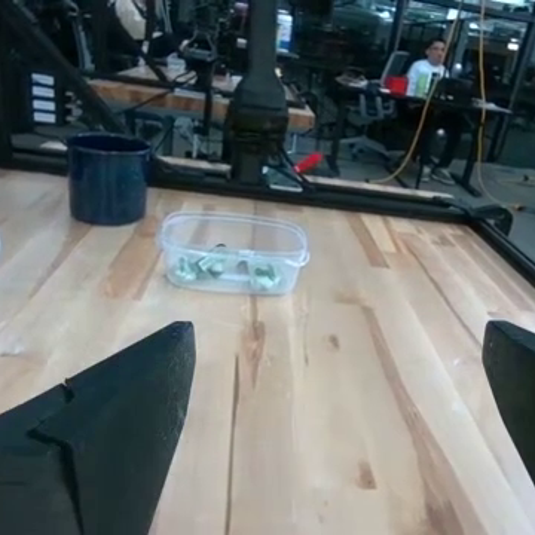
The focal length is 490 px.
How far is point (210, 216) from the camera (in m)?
0.629
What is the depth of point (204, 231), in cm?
59.4
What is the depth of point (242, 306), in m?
0.450
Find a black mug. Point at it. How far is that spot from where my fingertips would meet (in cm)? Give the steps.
Where the fingertips would meet: pixel (350, 348), depth: about 10.9 cm
Black mug: pixel (109, 156), depth: about 53.3 cm
Forward = object depth - fingertip depth = 53.3 - 10.9 = 42.4 cm
Right of the fingertips: about -22.4 cm
Down from the fingertips: about -13.8 cm
Straight-line distance = sqrt(forward^2 + right^2 + down^2) = sqrt(42.4^2 + (-22.4)^2 + (-13.8)^2) = 49.9 cm
